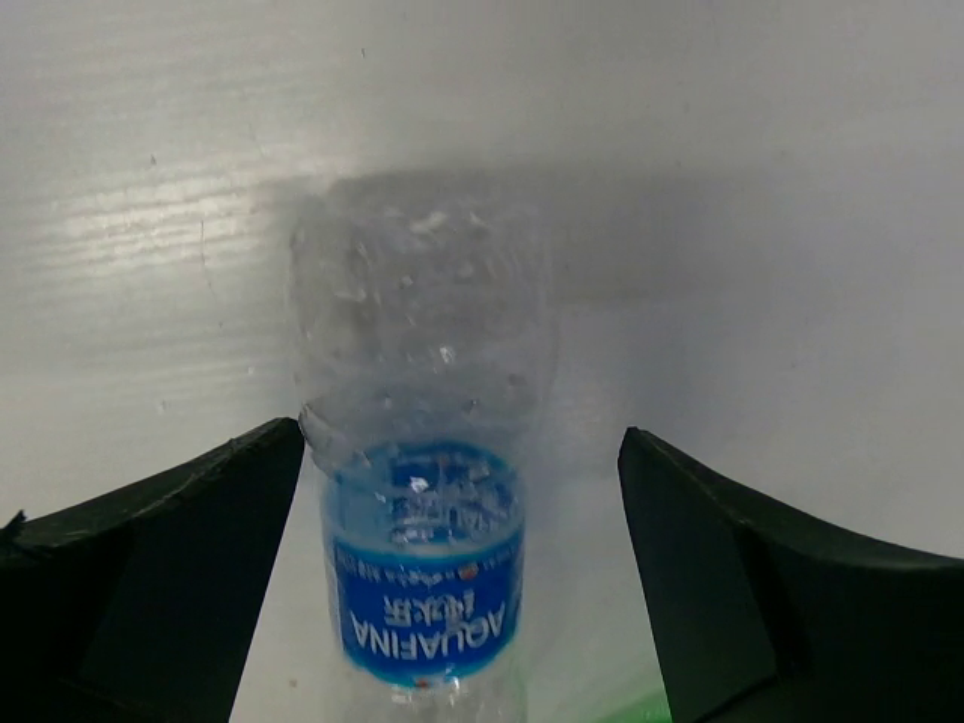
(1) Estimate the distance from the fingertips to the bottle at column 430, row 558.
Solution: Straight-line range from the fingertips to the bottle at column 430, row 558: 1.2 inches.
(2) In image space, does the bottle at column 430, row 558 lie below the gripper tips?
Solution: Yes.
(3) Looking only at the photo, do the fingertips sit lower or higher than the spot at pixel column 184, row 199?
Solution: The fingertips are lower in the photo.
